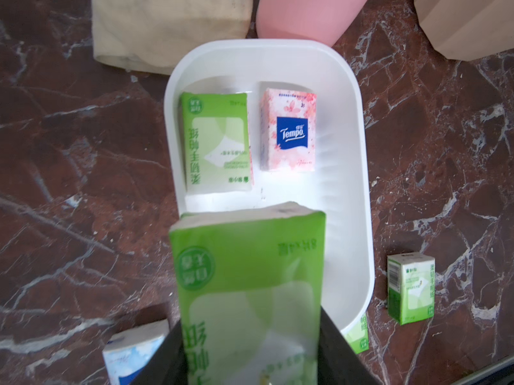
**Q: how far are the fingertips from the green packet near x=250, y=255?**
roughly 4.2cm

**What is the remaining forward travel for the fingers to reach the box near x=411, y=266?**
roughly 13.4cm

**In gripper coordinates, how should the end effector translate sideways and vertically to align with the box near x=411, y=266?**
19.1cm to the right; 10.7cm down

